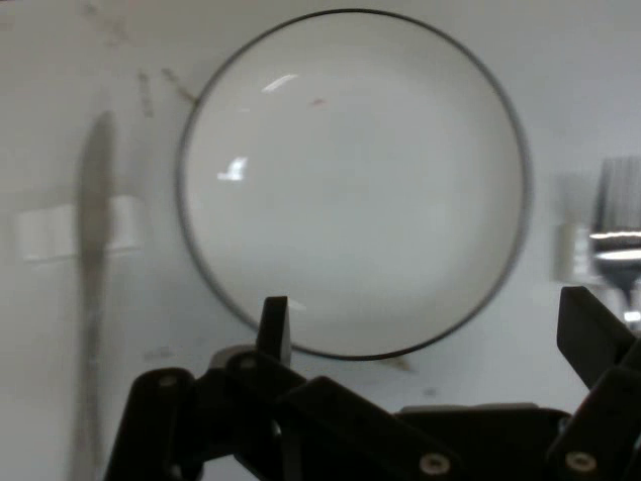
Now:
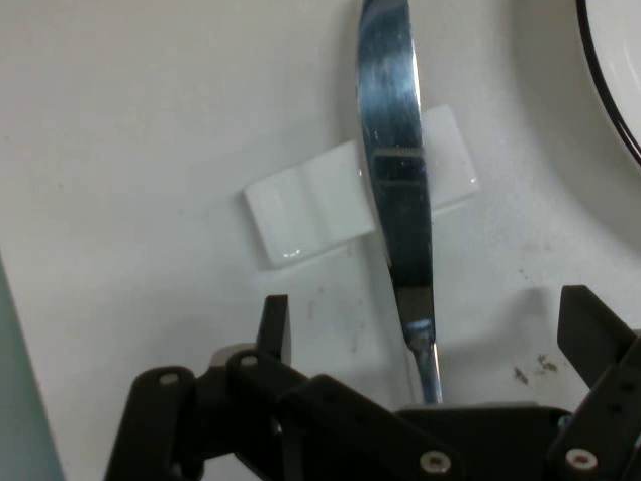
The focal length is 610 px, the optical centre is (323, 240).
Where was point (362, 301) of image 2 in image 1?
[71, 295]
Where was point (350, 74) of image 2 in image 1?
[97, 164]
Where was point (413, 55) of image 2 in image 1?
[116, 165]
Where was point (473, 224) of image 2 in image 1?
[141, 266]
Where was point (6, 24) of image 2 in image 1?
out of view
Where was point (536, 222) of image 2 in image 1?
[174, 273]
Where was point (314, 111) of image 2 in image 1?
[73, 180]
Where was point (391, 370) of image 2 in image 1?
[76, 338]
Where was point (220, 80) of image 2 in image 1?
[28, 149]
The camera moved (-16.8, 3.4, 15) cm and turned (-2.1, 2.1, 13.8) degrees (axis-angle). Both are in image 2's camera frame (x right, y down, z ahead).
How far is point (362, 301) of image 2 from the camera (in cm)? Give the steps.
Match in image 1: (71, 295)
Lens distortion: small
Without the rotation = (71, 295) rotated by (2.1, -2.1, -13.8) degrees = (64, 335)
Parallax in x = 64 - 362 = -298 px
Pixels from centre = 64 - 323 = -259 px
Depth = (focal length × move right - pixels from centre × move ahead) / parallax = (610 × (-16.8) - (-259) × 15) / (-298) = (-10248 - (-3885)) / (-298) = -6363 / (-298) = 21.4 cm
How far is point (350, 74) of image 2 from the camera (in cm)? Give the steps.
Match in image 1: (97, 164)
Lens distortion: small
Without the rotation = (97, 164) rotated by (2.1, -2.1, -13.8) degrees = (56, 200)
Parallax in x = 56 - 350 = -294 px
Pixels from centre = 56 - 323 = -267 px
Depth = (focal length × move right - pixels from centre × move ahead) / parallax = (610 × (-16.8) - (-267) × 15) / (-294) = (-10248 - (-4005)) / (-294) = -6243 / (-294) = 21.2 cm
